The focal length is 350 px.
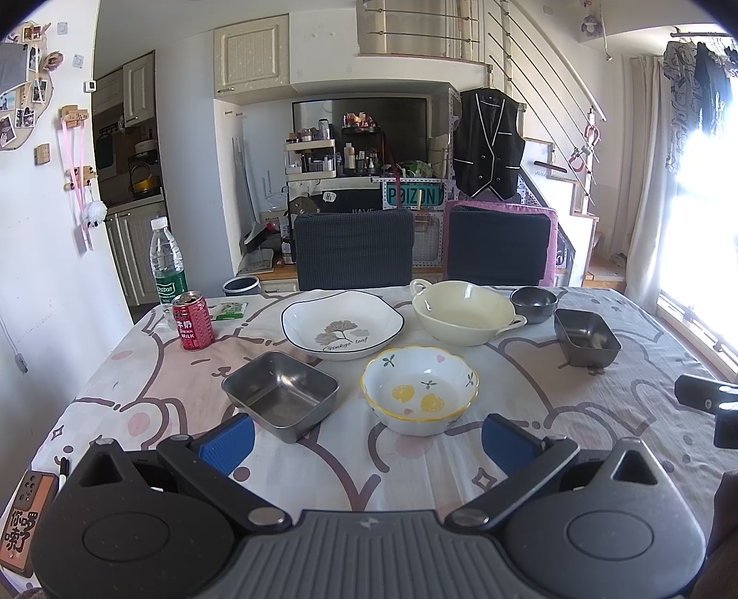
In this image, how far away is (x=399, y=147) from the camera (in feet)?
7.35

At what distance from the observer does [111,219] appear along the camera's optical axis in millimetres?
1912

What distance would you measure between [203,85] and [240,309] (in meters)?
1.85

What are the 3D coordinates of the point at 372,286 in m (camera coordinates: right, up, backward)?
(0.020, 0.169, -1.158)

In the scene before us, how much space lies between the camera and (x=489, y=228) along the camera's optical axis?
111.1 cm

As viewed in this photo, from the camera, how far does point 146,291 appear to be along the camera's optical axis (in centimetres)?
223.8

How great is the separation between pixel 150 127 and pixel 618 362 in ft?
9.24

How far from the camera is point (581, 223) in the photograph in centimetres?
207.6

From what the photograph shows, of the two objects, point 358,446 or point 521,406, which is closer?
point 358,446

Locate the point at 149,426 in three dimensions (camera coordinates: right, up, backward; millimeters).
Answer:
(-303, -125, -401)

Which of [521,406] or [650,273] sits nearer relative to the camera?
[521,406]

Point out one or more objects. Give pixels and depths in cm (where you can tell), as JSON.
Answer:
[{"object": "white leaf-print plate", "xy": [342, 323], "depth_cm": 63.3}, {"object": "water bottle", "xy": [168, 268]}, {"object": "cream handled bowl", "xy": [463, 311], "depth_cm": 64.0}, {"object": "square steel dish", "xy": [280, 393], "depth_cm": 47.0}, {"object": "red can", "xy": [193, 321], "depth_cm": 54.1}, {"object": "small dark round bowl", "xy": [533, 303], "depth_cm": 65.1}]

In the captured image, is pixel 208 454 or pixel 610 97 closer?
pixel 208 454

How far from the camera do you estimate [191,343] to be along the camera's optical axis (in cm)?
55.6

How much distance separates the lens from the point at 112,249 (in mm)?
2034

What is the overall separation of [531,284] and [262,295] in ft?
3.20

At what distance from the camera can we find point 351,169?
201.4cm

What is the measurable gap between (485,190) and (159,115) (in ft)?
7.09
